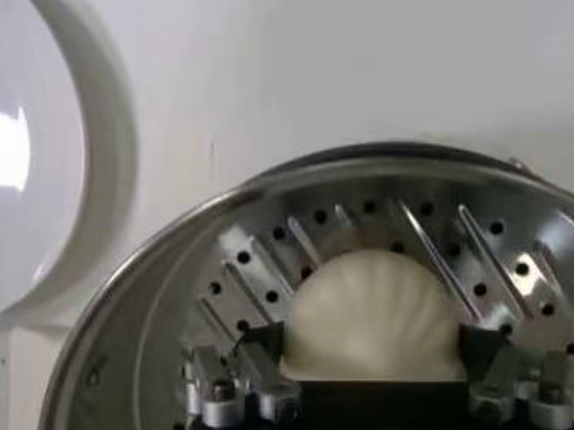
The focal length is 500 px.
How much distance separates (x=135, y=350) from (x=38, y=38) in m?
0.259

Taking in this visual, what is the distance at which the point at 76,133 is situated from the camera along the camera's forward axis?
0.400m

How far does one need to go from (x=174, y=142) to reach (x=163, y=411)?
0.208 metres

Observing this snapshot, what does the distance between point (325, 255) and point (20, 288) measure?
0.296 meters

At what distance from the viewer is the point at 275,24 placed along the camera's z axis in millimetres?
379

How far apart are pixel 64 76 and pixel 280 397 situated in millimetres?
332

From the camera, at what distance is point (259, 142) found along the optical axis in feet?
1.300

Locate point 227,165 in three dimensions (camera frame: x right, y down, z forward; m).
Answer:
(-0.046, -0.039, 0.404)

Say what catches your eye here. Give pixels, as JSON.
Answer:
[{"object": "baozi", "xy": [372, 305]}]

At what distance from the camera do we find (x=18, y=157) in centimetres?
43.0

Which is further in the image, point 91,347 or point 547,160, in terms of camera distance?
point 547,160

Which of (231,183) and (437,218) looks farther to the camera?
(231,183)

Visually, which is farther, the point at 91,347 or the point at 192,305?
the point at 192,305

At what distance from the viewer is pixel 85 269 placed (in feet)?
1.450

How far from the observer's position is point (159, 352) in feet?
0.908

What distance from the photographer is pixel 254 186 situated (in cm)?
19.1

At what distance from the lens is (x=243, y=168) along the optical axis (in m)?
0.402

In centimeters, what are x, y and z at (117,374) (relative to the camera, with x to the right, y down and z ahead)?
(-8.4, 8.0, 26.0)
